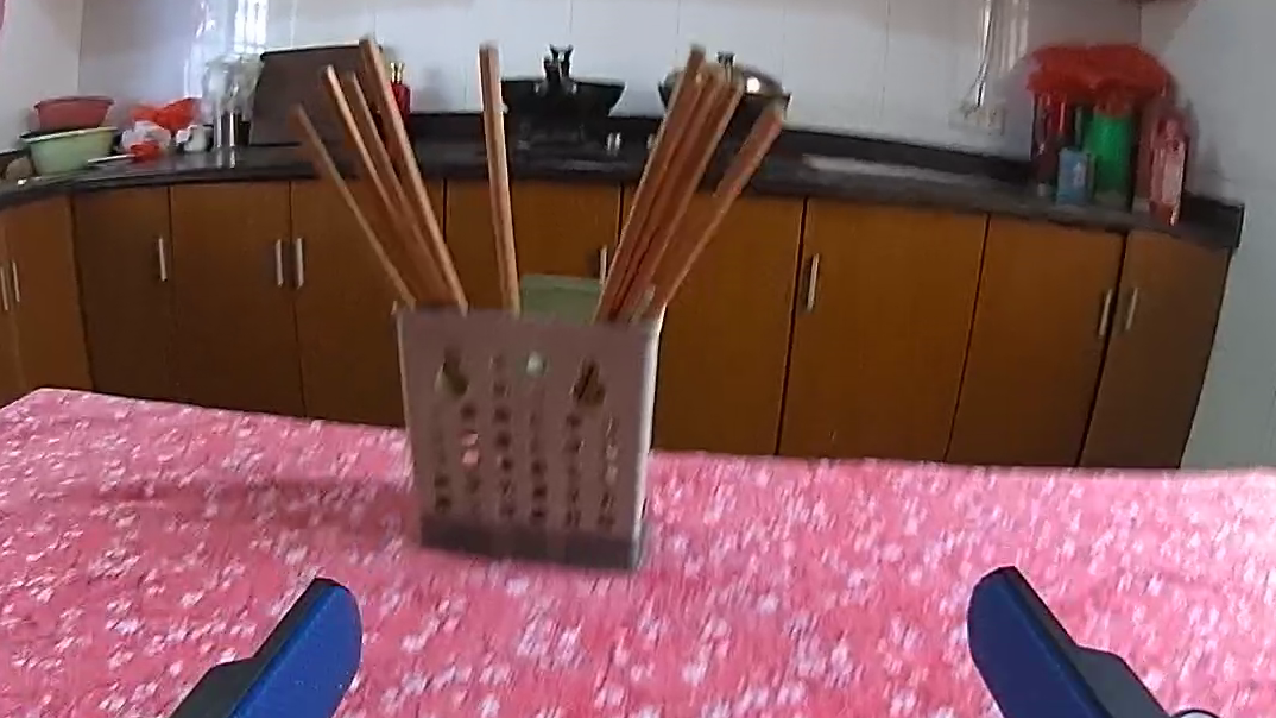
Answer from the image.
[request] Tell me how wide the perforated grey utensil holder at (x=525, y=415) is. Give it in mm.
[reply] about 126 millimetres
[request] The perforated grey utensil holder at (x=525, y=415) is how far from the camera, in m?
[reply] about 0.356 metres
